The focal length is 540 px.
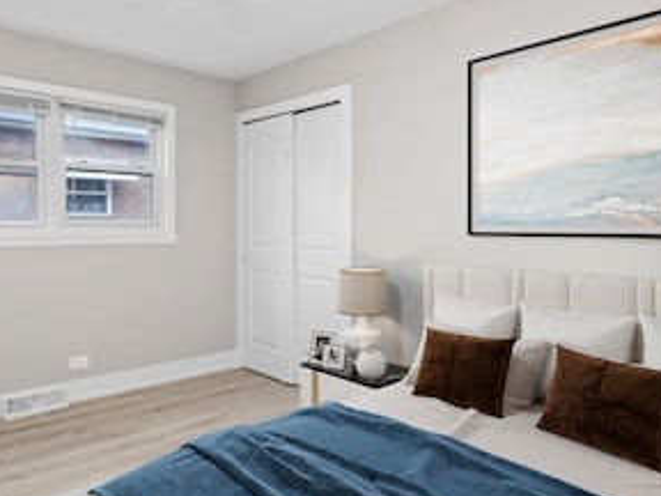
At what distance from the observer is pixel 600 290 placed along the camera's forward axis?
2750mm

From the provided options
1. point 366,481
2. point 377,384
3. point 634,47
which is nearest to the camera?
point 366,481

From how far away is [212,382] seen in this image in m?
4.59

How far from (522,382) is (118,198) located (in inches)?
130

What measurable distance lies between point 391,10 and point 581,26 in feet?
3.77

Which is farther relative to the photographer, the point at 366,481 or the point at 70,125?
the point at 70,125

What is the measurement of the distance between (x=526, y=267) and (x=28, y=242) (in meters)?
3.32

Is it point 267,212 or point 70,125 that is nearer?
point 70,125

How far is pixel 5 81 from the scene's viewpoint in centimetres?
352

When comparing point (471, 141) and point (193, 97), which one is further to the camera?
point (193, 97)

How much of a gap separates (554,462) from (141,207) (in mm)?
3590

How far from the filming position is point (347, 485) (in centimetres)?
160

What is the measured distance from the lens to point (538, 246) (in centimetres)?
310

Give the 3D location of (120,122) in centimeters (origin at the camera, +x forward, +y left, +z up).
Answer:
(424, 176, 104)

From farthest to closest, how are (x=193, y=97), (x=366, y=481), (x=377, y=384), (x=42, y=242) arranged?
(x=193, y=97) → (x=42, y=242) → (x=377, y=384) → (x=366, y=481)

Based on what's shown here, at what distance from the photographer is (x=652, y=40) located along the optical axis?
2.65m

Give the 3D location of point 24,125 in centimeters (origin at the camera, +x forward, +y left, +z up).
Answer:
(372, 229, 91)

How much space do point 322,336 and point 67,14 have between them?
106 inches

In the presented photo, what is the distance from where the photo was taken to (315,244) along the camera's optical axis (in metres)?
4.39

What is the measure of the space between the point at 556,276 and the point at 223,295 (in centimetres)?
300

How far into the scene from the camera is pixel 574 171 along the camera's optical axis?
2.93 meters

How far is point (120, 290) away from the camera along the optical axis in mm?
4226

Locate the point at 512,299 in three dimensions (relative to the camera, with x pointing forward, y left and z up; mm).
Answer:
(3070, -950, -268)
